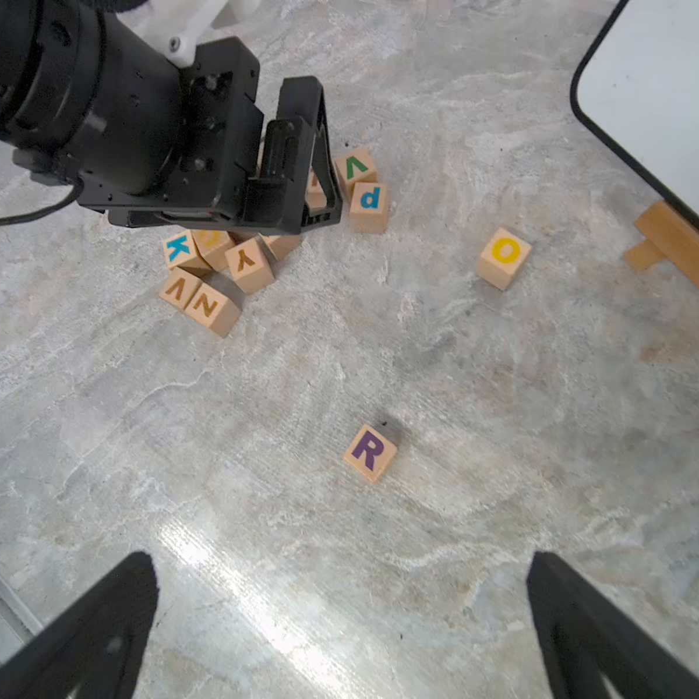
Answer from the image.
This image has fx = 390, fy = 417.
The photo shows the light-wood letter block at (212, 309), relative to the wooden block at (371, 452), on the left.
The vertical direction in the picture that takes the light-wood letter block at (212, 309) to the wooden block at (371, 452) is down.
